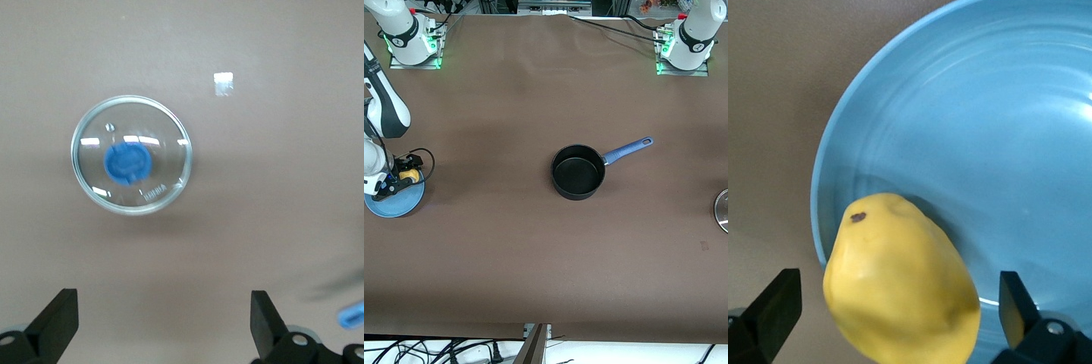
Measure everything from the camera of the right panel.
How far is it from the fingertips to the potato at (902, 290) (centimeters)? 4.3 cm
